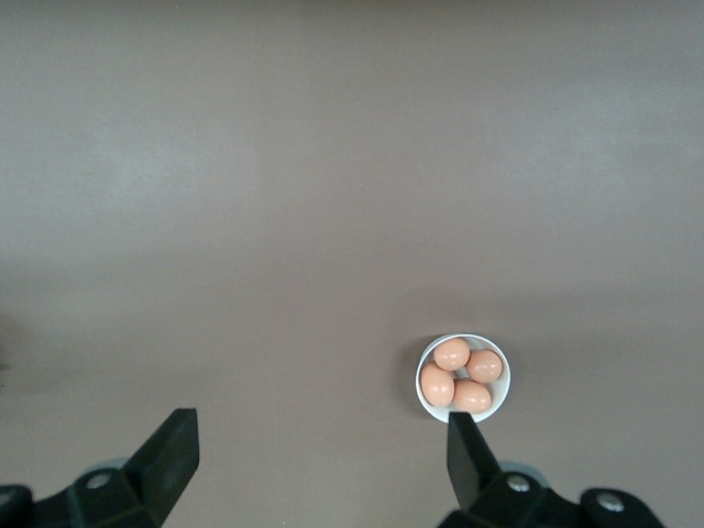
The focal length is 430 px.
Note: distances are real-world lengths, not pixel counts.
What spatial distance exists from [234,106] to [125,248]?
0.231 m

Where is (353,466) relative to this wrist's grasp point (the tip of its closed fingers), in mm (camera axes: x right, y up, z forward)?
(9, -220, 426)

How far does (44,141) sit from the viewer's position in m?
0.531

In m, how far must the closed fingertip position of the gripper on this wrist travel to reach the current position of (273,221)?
0.412

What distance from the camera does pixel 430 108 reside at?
0.532 meters

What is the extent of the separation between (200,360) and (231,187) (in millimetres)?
233

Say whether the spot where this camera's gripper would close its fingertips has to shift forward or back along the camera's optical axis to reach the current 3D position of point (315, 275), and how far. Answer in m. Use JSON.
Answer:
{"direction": "forward", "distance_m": 0.393}

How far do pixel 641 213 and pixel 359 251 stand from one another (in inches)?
14.68

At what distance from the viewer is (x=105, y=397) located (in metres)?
0.574

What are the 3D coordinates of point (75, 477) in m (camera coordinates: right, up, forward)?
(-0.389, -0.296, 0.587)

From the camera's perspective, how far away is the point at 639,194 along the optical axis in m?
0.548

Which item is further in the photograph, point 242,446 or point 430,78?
point 242,446

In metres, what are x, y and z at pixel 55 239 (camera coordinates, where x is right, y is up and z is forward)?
(-0.388, 0.034, 0.547)

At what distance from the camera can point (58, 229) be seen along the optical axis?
545 mm

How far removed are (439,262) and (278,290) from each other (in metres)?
0.213

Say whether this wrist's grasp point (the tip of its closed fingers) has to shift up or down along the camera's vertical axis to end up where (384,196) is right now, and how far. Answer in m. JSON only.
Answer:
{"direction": "up", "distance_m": 0.148}

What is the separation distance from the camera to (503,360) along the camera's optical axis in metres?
0.524

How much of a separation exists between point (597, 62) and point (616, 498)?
1.919 ft

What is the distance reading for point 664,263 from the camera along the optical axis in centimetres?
56.0

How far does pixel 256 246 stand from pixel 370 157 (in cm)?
18.5

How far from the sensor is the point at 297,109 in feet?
1.740

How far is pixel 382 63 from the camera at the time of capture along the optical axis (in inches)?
20.66

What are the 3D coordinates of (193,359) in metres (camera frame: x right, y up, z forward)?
(-0.217, -0.125, 0.569)

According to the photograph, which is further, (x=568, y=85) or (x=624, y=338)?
(x=624, y=338)
